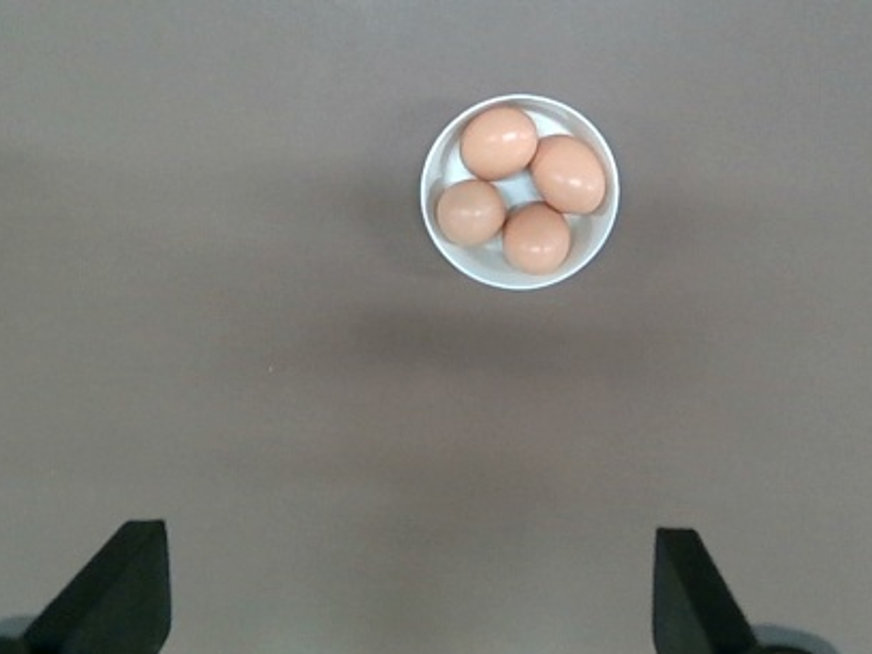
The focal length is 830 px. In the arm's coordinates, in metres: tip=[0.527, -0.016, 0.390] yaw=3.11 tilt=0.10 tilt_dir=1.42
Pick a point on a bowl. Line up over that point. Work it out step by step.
Bowl: pixel (522, 189)
Where the gripper would land: (455, 221)
Offset right in the image ≈ 0.042 m
Offset up in the image ≈ 0.014 m
Image right, in the arm's axes = (cos(yaw), sin(yaw)) = (cos(3.11), sin(3.11)) = (-1.000, 0.032)
Image up, in the arm's axes = (-sin(yaw), cos(yaw)) = (-0.032, -1.000)
Move = offset right × image right + offset up × image up = 0.042 × (-1.000, 0.032) + 0.014 × (-0.032, -1.000) = (-0.042, -0.013) m
Goal = tip + move = (0.527, -0.016) + (-0.042, -0.013) = (0.485, -0.029) m
Length of the move = √((-0.042)² + (-0.013)²) = 0.044 m
Lined up already (within 0.02 m)? 0.044 ≥ 0.02, so no
